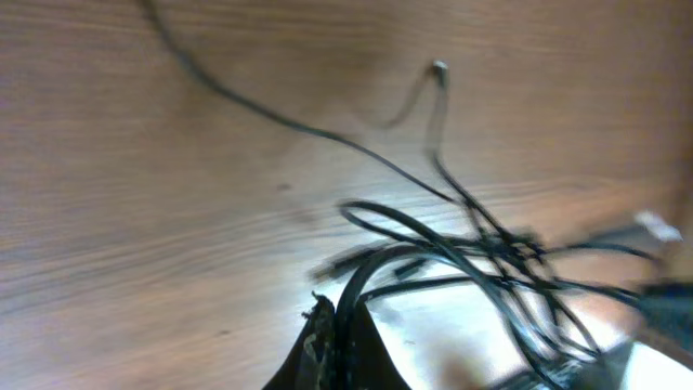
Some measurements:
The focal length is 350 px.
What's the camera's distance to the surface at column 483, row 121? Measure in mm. Close to 376 mm.
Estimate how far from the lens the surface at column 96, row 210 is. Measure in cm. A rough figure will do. That's 23 cm.
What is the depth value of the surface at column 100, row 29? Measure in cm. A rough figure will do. The depth is 20 cm.
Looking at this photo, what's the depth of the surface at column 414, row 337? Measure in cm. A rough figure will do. 42 cm or so.
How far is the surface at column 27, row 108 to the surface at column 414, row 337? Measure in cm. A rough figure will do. It comes to 40 cm.
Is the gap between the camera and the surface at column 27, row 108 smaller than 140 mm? no
